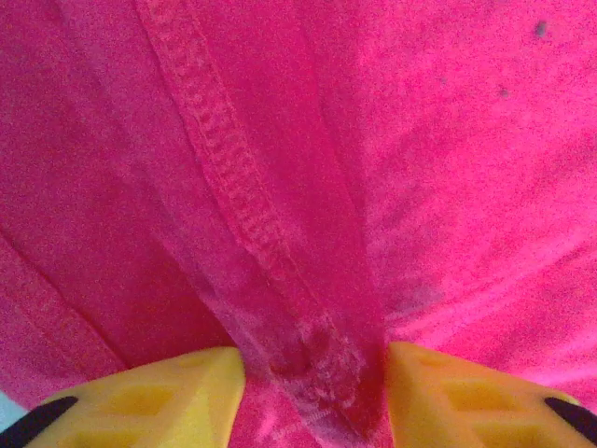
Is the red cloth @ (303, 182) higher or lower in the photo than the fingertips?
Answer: higher
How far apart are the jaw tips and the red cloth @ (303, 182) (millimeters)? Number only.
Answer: 47
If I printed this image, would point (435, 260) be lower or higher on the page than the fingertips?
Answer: higher
